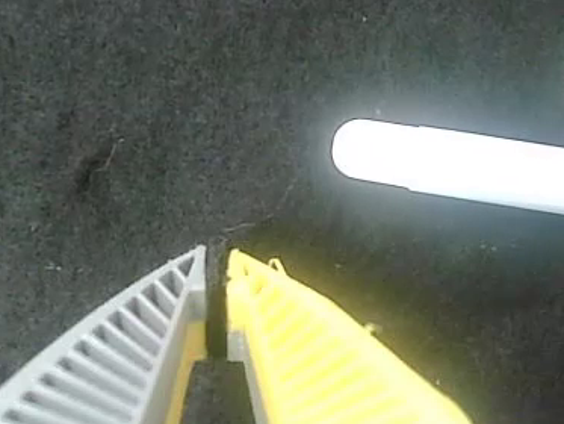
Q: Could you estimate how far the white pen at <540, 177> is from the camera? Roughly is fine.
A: 139 mm
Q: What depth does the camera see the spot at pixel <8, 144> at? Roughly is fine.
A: 155 mm
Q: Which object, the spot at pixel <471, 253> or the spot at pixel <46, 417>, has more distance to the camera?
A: the spot at pixel <471, 253>
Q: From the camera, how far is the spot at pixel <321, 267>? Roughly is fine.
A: 151 mm
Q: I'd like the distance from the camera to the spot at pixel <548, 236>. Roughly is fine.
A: 146 mm
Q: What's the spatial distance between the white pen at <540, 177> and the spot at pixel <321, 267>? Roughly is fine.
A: 49 mm
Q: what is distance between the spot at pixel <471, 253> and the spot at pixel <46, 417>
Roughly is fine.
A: 92 mm
